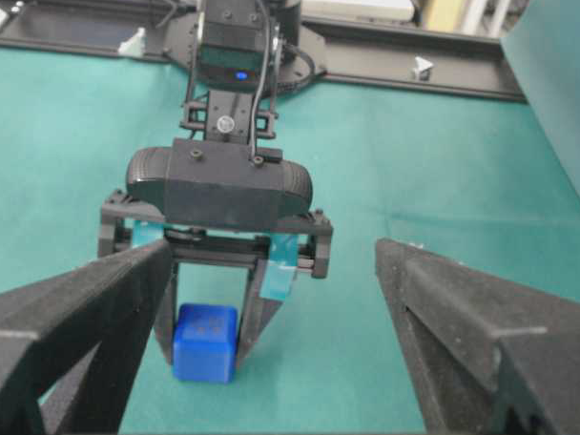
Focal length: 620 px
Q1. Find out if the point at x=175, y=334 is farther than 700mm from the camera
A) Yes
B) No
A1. B)

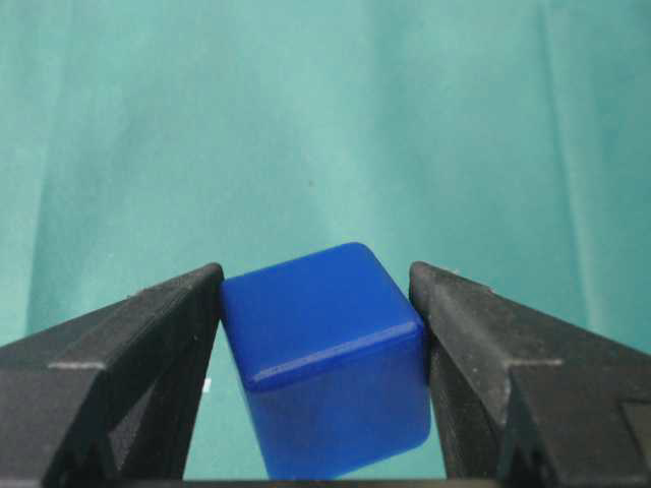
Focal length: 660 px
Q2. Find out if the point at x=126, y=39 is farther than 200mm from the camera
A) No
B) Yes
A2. B)

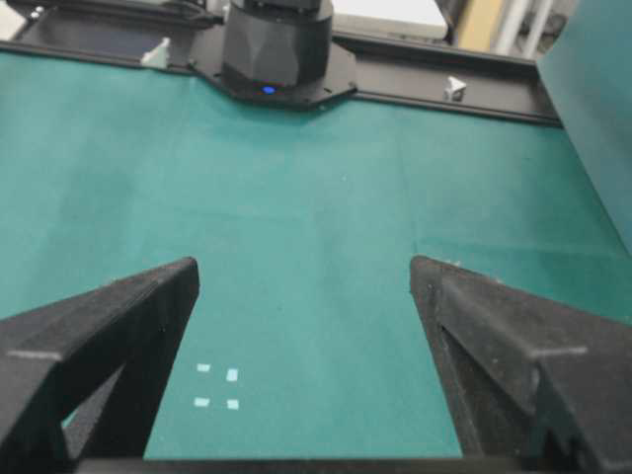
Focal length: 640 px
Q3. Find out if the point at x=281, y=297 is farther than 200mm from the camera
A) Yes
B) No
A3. A)

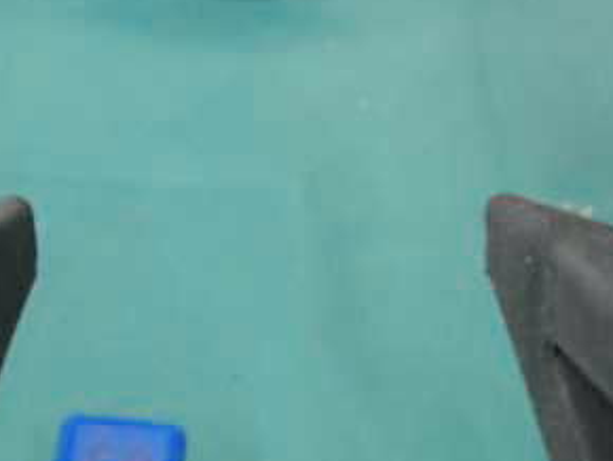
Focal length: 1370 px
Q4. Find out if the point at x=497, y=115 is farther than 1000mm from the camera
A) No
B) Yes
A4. A)

